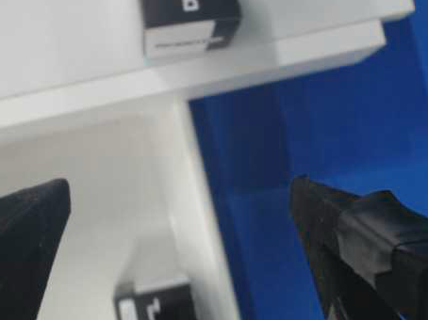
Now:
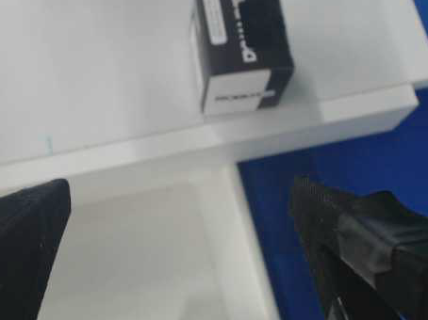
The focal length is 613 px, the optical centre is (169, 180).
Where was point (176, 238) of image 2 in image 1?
[124, 176]
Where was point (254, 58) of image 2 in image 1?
[195, 7]
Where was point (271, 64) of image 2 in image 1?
[215, 15]
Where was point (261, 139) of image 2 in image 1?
[210, 83]
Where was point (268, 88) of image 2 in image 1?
[214, 36]
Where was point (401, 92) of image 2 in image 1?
[367, 31]
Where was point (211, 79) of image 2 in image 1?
[147, 31]
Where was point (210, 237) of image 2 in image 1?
[160, 175]
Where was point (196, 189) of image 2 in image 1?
[146, 123]
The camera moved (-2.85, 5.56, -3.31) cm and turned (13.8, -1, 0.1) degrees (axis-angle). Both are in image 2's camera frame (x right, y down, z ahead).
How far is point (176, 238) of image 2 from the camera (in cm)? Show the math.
Match in image 1: (124, 176)
Lens distortion: small
With the camera's turn undone = (124, 176) rotated by (-13.8, 1, -0.1) degrees = (134, 326)
Disparity in y = 326 − 238 = 88 px
Pixels from centre = 326 − 180 = 146 px
Depth = (focal length × move down − pixels from centre × move ahead) ÷ disparity = (613 × 5.56 − 146 × (-3.31)) ÷ 88 = (3408.28 − (-483.26)) ÷ 88 = 3891.54 ÷ 88 = 44.2 cm
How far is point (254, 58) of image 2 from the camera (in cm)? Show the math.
Match in image 1: (195, 7)
Lens distortion: small
With the camera's turn undone = (195, 7) rotated by (-13.8, 1, -0.1) degrees = (204, 159)
Disparity in y = 159 − 58 = 101 px
Pixels from centre = 159 − 180 = -21 px
Depth = (focal length × move down − pixels from centre × move ahead) ÷ disparity = (613 × 5.56 − (-21) × (-3.31)) ÷ 101 = (3408.28 − 69.51) ÷ 101 = 3338.77 ÷ 101 = 33.1 cm
